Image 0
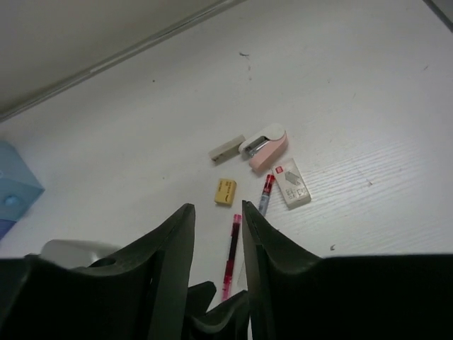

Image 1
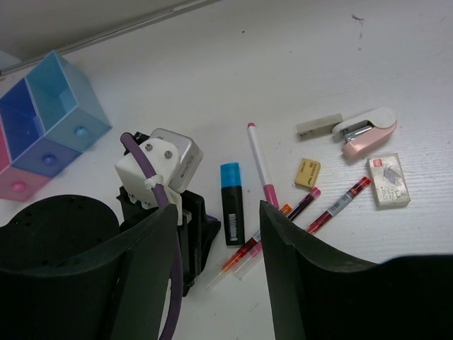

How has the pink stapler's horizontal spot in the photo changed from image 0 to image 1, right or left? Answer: Right.
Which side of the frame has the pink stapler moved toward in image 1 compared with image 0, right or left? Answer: Right.
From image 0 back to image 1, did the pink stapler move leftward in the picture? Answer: No.
